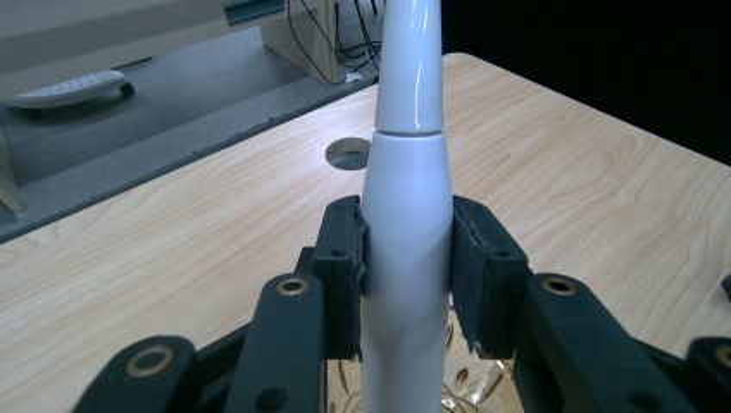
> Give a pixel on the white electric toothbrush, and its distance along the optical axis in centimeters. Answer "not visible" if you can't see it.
(407,214), 8.9 centimeters
